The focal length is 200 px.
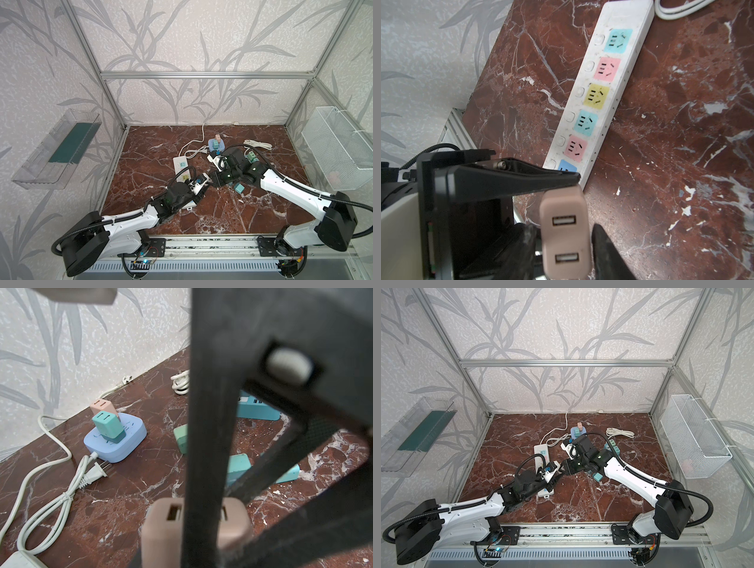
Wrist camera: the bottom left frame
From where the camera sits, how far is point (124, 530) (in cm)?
27.6

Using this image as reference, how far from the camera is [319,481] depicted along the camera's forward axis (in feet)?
0.863

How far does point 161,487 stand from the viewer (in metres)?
0.315

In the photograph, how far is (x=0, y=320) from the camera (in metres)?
0.437

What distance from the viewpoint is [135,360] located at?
0.661 m

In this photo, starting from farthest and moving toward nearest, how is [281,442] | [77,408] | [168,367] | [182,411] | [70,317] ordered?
1. [168,367]
2. [77,408]
3. [70,317]
4. [182,411]
5. [281,442]

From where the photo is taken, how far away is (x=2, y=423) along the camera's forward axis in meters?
0.479

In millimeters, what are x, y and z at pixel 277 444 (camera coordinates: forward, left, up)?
(91, -44, -7)

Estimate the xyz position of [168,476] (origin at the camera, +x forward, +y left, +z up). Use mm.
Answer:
(329, 28, -74)

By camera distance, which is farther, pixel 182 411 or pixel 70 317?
pixel 70 317

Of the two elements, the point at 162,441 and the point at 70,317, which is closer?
the point at 162,441

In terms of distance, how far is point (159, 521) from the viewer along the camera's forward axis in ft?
0.234

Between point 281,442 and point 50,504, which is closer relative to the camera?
point 281,442

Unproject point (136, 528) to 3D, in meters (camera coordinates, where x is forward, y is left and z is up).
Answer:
(0.274, 0.067, -0.130)

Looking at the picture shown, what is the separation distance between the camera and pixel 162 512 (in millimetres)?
77

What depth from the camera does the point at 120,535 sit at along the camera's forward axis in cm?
27.1

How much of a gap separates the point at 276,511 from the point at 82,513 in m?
0.283

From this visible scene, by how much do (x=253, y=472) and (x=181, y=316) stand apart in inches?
29.95

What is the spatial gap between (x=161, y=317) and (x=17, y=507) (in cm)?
60.6

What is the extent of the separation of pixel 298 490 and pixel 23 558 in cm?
35.5

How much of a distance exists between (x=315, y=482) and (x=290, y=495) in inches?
1.66

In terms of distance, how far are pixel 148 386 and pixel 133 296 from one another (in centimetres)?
24.7

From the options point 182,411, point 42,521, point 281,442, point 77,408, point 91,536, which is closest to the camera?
point 281,442
